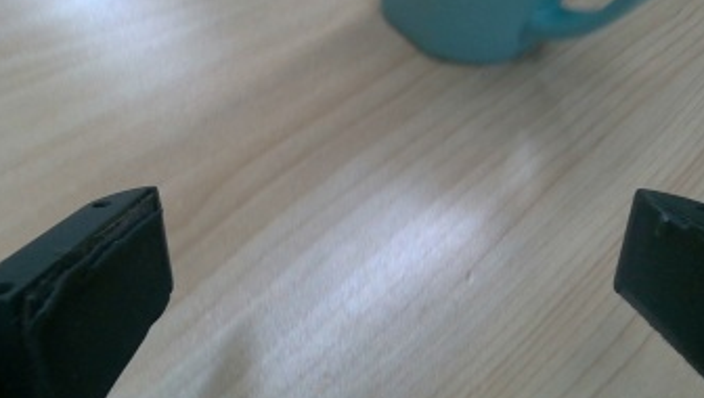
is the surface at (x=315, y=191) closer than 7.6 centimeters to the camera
no
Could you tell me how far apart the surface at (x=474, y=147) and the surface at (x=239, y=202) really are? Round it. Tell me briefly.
Around 8 centimeters.
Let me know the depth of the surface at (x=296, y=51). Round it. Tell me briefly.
Depth: 18 centimeters.
